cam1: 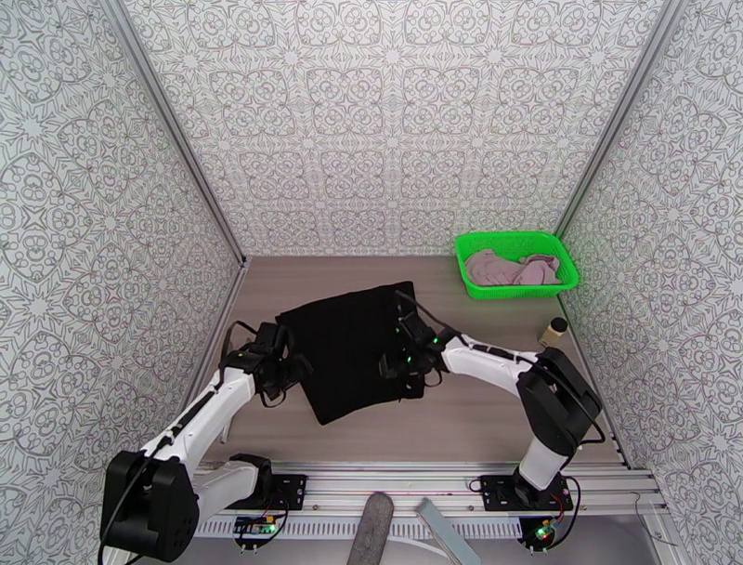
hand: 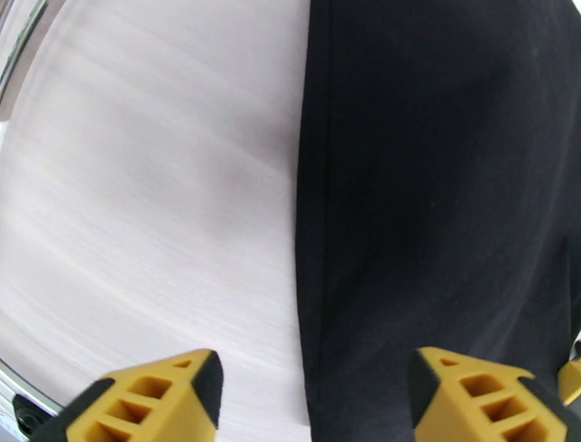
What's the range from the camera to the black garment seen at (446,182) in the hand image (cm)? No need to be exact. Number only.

15

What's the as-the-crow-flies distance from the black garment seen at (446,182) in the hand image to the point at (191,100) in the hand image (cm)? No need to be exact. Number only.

13

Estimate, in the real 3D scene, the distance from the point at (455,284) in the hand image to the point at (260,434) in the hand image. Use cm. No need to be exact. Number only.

16

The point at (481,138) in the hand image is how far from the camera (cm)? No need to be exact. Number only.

15

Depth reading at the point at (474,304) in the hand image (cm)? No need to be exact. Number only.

17

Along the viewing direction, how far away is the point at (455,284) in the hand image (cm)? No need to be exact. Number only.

16

